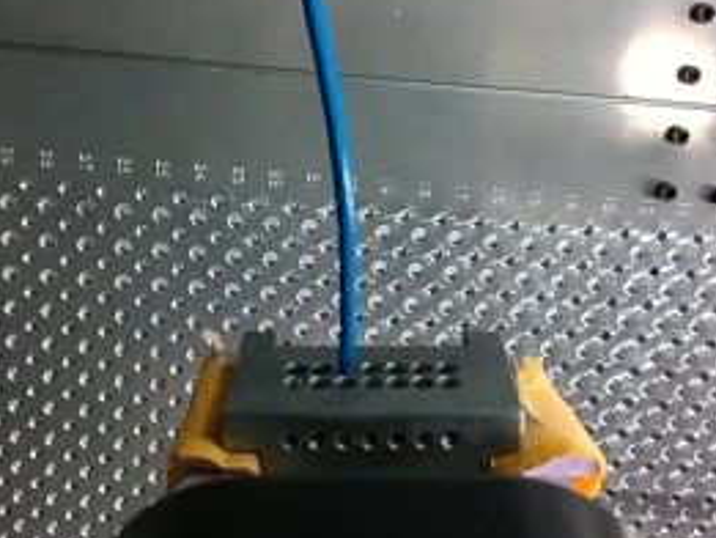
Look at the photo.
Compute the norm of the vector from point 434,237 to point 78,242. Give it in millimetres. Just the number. 194
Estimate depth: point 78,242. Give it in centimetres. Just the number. 44.9
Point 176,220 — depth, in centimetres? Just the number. 44.6
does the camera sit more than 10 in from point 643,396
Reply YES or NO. YES
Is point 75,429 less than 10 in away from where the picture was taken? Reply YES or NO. NO
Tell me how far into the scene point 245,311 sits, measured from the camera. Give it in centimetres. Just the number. 46.2
